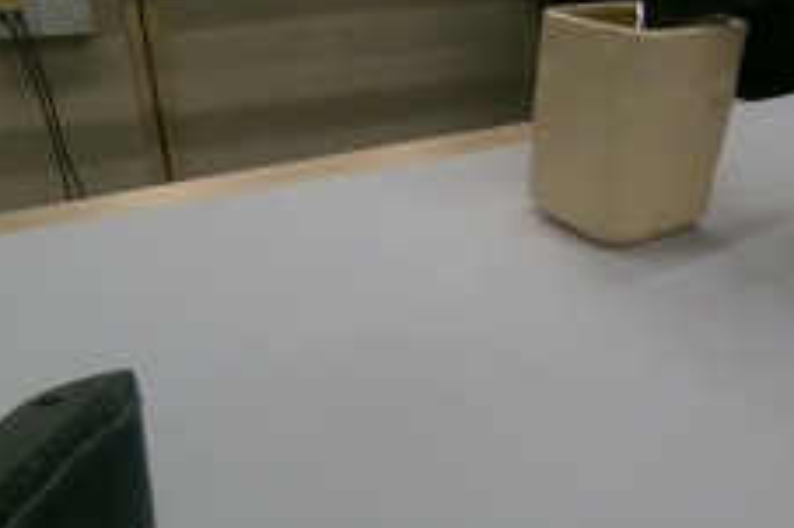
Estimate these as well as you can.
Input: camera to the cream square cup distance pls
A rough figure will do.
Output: 35 cm
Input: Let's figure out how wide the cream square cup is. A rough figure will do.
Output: 9 cm
